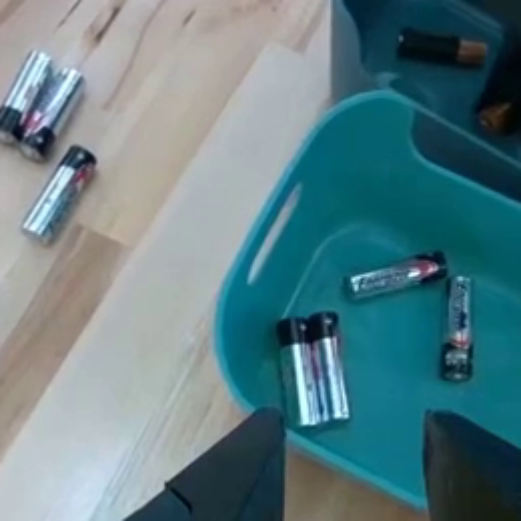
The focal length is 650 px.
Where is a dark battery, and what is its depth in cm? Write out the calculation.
Location: (459, 345)
Edge pixels: (456, 277), (456, 381)
Apparent size = 381 − 277 = 104 px
True size ≈ 4.9 cm
Distance from the camera = focal length × true size / apparent size = 650 × 4.9 / 104 = 30.6 cm
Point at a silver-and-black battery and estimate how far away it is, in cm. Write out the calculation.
Location: (45, 217)
Edge pixels: (34, 236), (89, 150)
Apparent size = √((89 − 34)² + (236 − 150)²) = 102 px
True size ≈ 4.9 cm
Distance from the camera = focal length × true size / apparent size = 650 × 4.9 / 102 = 31.2 cm
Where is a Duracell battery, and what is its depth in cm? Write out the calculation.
Location: (433, 47)
Edge pixels: (399, 42), (485, 55)
Apparent size = √((485 − 399)² + (55 − 42)²) = 87 px
True size ≈ 4.9 cm
Distance from the camera = focal length × true size / apparent size = 650 × 4.9 / 87 = 36.6 cm
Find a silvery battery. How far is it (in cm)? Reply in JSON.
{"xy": [55, 105], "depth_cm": 31.2}
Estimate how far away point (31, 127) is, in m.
0.307
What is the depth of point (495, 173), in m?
0.282
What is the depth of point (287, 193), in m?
0.245
